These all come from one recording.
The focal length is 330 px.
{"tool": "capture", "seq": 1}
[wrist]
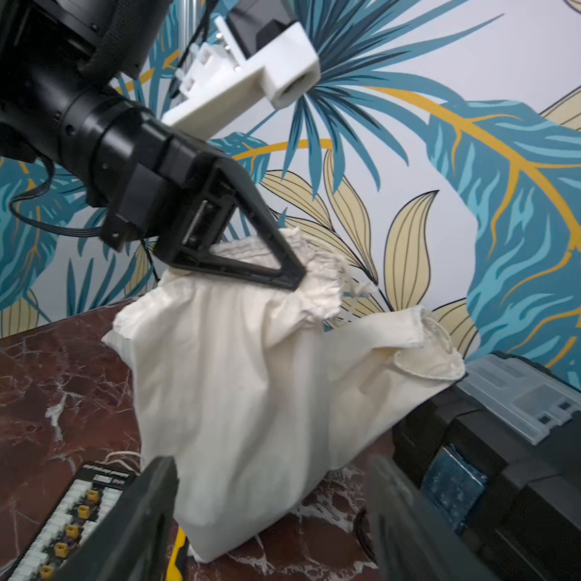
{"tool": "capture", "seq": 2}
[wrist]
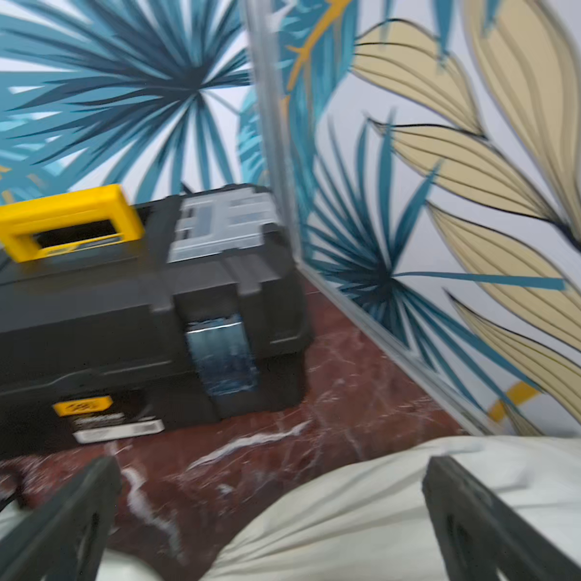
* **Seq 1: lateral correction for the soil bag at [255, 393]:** left by 11 millimeters
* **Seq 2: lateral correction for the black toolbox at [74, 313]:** left by 160 millimeters
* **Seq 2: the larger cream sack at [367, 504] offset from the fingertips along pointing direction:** 68 millimeters
